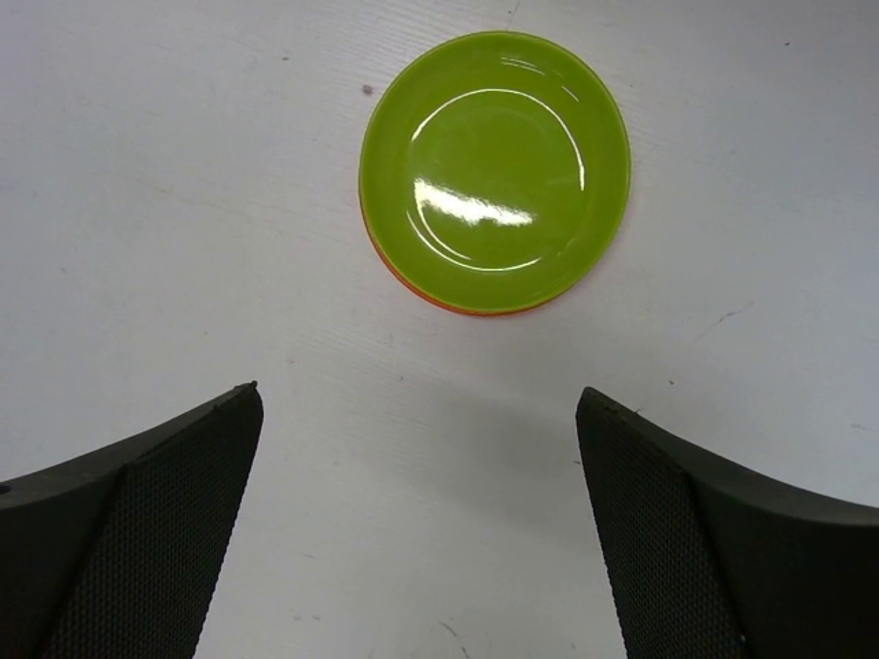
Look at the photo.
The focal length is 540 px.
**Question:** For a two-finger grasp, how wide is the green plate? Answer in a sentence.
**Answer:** I'd say 152 mm.

